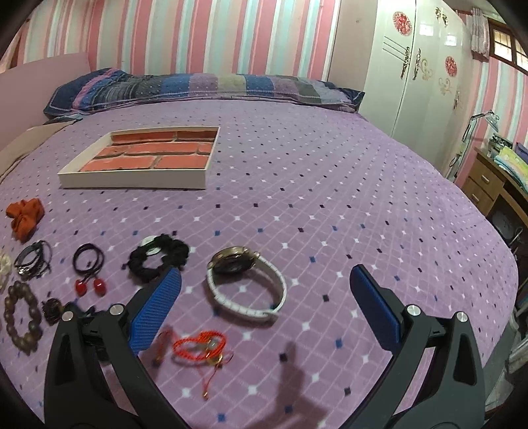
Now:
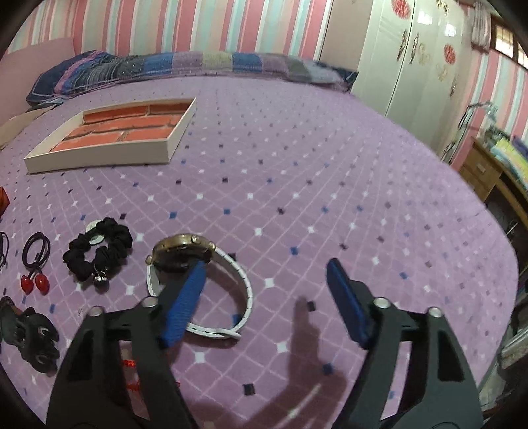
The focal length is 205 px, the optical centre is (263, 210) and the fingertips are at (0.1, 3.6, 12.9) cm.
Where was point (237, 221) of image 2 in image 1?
[268, 238]
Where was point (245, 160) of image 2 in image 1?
[269, 187]
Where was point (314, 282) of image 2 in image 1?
[328, 281]
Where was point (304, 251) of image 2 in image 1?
[319, 259]
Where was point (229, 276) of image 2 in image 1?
[266, 277]
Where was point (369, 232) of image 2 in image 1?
[370, 245]
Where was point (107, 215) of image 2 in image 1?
[161, 232]
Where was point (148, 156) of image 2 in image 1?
[188, 183]
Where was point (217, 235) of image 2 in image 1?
[255, 248]
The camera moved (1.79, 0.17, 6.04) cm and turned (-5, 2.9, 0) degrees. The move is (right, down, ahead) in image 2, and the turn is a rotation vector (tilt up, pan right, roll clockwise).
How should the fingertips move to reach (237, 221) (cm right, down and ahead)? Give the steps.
In image 1: (268, 238)
Lens distortion: small
Without the rotation = (268, 238) rotated by (5, -2.9, 0) degrees = (258, 220)
Disparity in x = 258 - 237 = 21 px
Pixels from centre = 258 - 263 = -5 px
Depth = (focal length * move right - pixels from centre * move ahead) / disparity = (205 * 1.79 - (-5) * 6.04) / 21 = (366.95 - (-30.2)) / 21 = 397.15 / 21 = 18.9 cm
Right of the camera = (x - centre x) * depth / focal length = (237 - 263) * 18.9 / 205 = -2.4 cm
Down from the camera = (y - centre y) * depth / focal length = (221 - 210) * 18.9 / 205 = 1.0 cm
Offset = (right, down, depth) - fingertips = (-2.4, 1.0, 18.9) - (0.1, 3.6, 12.9) = (-2.5, -2.6, 6.0) cm
Between the fingers? no
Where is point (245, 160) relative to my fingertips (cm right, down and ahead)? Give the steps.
In image 1: (269, 187)
Lens distortion: small
Without the rotation = (269, 187) rotated by (5, -2.9, 0) degrees = (259, 169)
Disparity in x = 259 - 245 = 14 px
Pixels from centre = 259 - 263 = -4 px
Depth = (focal length * move right - pixels from centre * move ahead) / disparity = (205 * 1.79 - (-4) * 6.04) / 14 = (366.95 - (-24.16)) / 14 = 391.11 / 14 = 27.9 cm
Right of the camera ~ -2.6 cm
Down from the camera ~ -6.9 cm
Offset = (right, down, depth) - fingertips = (-2.6, -6.9, 27.9) - (0.1, 3.6, 12.9) = (-2.7, -10.5, 15.0) cm
Between the fingers? no
